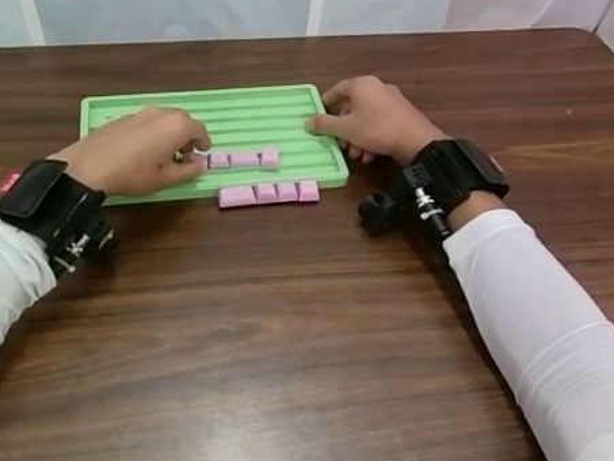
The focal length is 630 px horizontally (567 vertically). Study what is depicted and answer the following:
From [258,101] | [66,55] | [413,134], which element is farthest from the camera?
[66,55]

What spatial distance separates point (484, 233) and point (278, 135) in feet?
0.729

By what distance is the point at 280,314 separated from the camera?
1.541 ft

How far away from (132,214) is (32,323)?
5.10 inches

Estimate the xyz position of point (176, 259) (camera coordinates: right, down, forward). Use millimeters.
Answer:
(-105, 26, 496)

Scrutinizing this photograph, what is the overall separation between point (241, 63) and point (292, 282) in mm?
330

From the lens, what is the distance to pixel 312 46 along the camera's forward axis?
73.8 cm

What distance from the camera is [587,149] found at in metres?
0.634

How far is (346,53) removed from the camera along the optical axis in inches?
28.73

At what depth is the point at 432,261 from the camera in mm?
520

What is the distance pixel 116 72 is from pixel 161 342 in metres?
0.368

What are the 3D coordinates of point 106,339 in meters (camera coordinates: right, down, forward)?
(-0.144, 0.087, 0.440)

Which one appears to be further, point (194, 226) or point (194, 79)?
point (194, 79)

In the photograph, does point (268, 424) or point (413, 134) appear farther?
point (413, 134)

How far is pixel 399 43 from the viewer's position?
752mm

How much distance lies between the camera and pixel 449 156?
482 mm

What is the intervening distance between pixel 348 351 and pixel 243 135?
24.7cm

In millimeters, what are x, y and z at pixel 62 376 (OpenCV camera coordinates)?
(-168, 112, 418)

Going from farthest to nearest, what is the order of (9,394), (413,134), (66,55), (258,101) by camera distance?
(66,55) → (258,101) → (413,134) → (9,394)

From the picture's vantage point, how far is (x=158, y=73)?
0.666 m

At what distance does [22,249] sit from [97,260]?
0.356ft

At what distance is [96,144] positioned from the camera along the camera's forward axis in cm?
43.5

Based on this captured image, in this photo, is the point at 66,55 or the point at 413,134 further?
the point at 66,55
